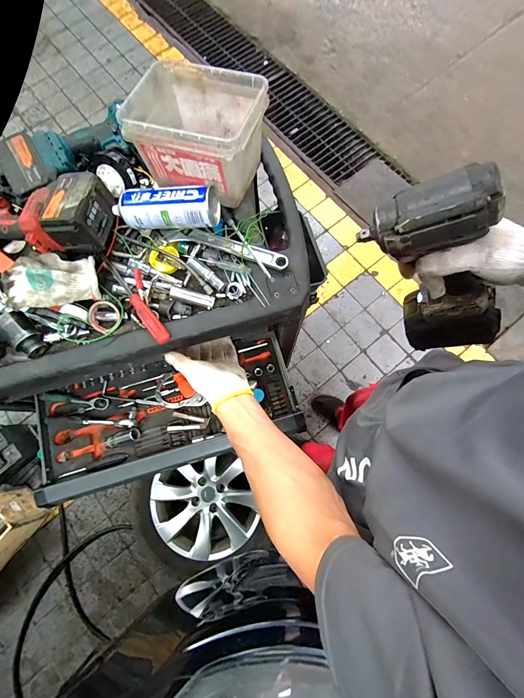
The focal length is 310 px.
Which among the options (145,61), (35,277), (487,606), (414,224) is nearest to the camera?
(487,606)

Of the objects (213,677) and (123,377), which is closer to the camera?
(213,677)

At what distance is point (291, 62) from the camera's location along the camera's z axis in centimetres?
201.3

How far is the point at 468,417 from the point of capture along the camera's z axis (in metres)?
0.305

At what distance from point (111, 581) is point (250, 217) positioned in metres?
1.592

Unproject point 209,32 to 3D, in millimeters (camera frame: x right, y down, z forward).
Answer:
(-349, -2124, 2051)

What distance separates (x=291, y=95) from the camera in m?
1.967

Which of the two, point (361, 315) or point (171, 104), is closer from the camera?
point (171, 104)

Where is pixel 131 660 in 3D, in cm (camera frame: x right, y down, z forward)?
(-40.1, 95.7, 93.9)

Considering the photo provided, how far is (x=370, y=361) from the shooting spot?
1492 mm

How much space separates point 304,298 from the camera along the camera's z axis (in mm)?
546

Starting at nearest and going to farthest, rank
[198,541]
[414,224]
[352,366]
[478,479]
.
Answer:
[478,479] → [414,224] → [198,541] → [352,366]

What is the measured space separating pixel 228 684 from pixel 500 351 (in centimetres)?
160.3

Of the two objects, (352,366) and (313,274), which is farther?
(352,366)

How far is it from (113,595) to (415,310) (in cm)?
164.3

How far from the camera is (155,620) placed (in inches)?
40.50

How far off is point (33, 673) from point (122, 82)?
3.044 metres

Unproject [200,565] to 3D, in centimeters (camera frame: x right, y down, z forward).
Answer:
(-22.9, 79.9, 112.8)

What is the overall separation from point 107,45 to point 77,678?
3113 millimetres

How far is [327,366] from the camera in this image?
148.9 cm

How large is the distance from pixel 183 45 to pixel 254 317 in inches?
99.31

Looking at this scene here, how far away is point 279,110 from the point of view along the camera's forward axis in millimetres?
1943

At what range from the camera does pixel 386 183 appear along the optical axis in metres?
1.785
